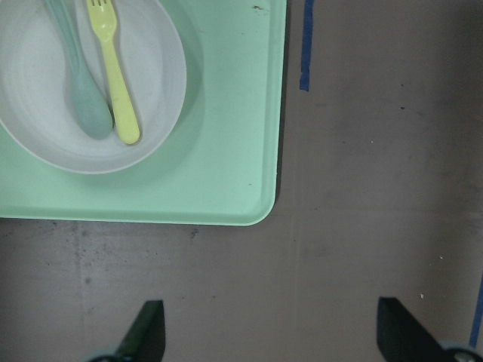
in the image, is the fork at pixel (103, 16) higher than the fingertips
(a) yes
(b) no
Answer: a
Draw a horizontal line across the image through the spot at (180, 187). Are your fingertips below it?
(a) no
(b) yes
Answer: b
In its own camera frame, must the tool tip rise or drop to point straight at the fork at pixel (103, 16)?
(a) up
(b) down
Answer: a
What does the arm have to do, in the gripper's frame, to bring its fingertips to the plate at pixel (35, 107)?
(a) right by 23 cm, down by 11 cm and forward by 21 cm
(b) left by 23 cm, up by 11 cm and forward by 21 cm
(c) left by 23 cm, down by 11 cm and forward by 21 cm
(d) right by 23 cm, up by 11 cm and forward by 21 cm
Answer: b
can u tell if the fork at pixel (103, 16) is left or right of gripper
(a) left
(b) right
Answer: a
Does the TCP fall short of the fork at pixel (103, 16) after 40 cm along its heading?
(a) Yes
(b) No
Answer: b
